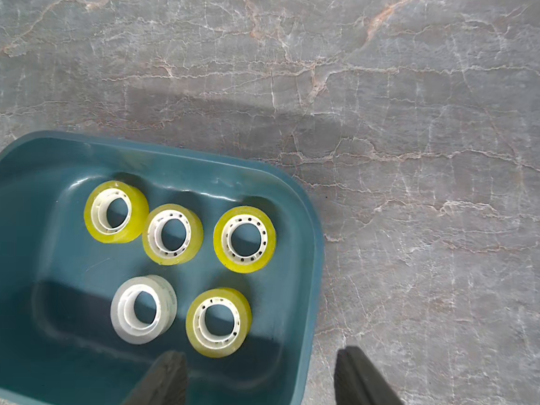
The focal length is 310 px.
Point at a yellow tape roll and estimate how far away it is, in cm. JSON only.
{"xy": [111, 191], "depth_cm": 25.6}
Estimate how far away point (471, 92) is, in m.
0.251
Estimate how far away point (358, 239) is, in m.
0.243
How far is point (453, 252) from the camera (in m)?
0.233
